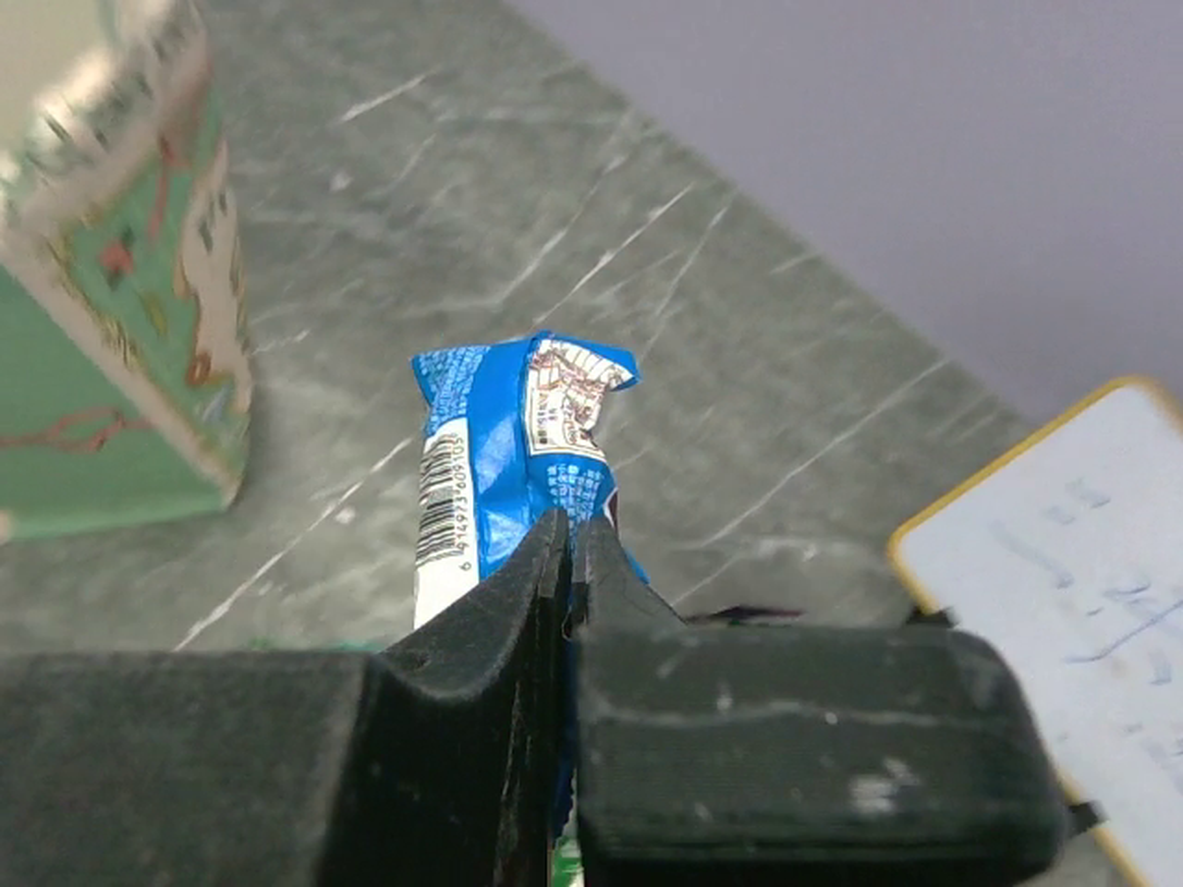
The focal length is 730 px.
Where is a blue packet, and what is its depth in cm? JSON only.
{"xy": [511, 453], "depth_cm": 15.5}
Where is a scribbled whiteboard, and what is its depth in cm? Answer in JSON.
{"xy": [1054, 555], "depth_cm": 48.6}
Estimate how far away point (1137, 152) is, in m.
0.463
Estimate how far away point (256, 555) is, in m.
0.415
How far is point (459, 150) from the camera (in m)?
0.582
